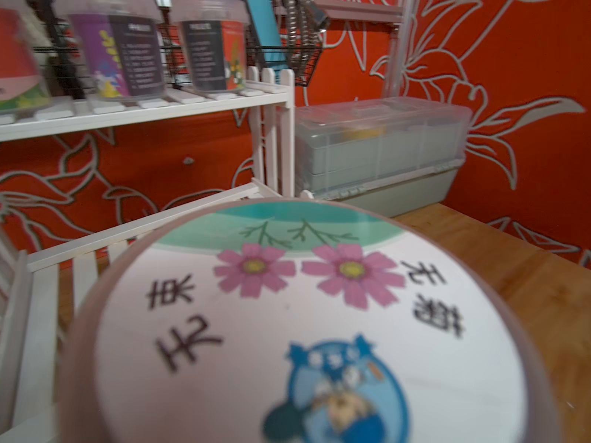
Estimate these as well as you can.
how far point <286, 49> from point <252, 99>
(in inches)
Looks like 6.6 in.
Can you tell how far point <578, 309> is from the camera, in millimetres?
I'd say 379 mm.
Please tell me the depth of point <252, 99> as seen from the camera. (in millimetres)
The depth is 250 mm.
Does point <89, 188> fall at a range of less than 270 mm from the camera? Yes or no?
No.
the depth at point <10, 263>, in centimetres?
Roughly 23.3 cm.
